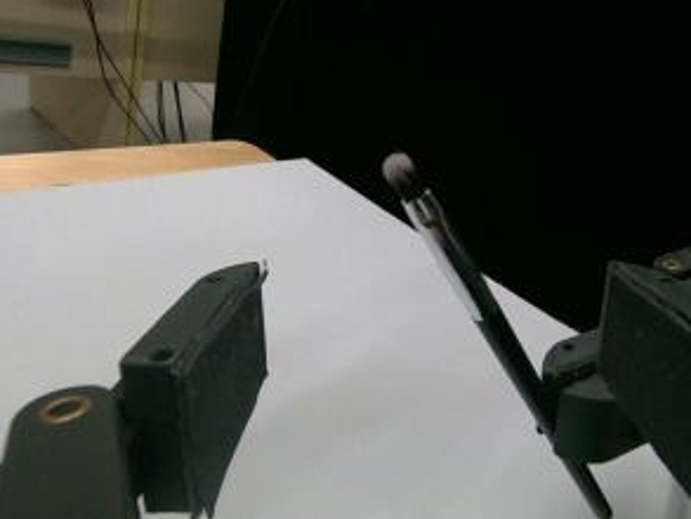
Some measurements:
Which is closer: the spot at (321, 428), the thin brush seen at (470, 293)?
thin brush seen at (470, 293)
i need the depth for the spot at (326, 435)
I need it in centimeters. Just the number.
28.0
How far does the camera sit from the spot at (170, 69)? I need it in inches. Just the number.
63.1
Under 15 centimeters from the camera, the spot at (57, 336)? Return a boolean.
false
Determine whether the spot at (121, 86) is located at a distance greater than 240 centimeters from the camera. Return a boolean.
false
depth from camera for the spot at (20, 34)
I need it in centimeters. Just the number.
128.2
